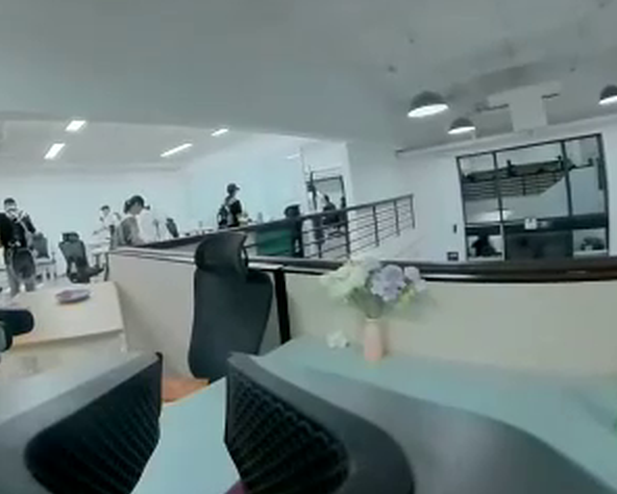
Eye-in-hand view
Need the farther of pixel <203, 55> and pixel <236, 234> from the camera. pixel <203, 55>
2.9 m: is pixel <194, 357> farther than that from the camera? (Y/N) N
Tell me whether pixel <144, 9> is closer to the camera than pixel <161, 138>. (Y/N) Y
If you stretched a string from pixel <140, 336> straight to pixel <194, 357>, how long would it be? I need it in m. 0.99 m
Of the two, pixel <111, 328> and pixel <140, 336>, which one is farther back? pixel <140, 336>
